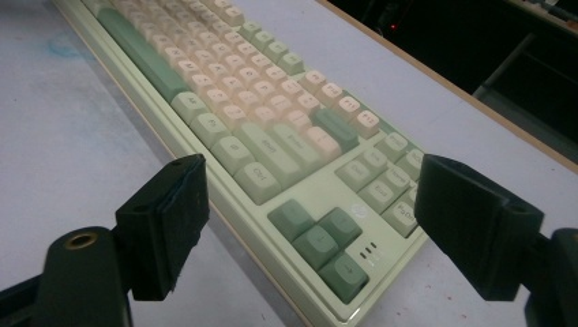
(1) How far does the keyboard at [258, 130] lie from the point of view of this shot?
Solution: Roughly 188mm.
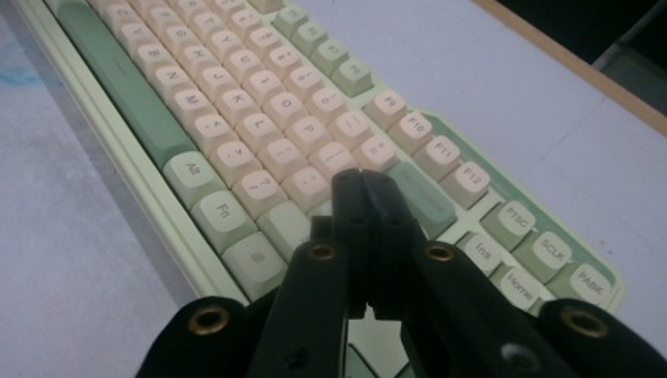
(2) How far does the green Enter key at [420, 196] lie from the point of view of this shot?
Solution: Roughly 152mm.
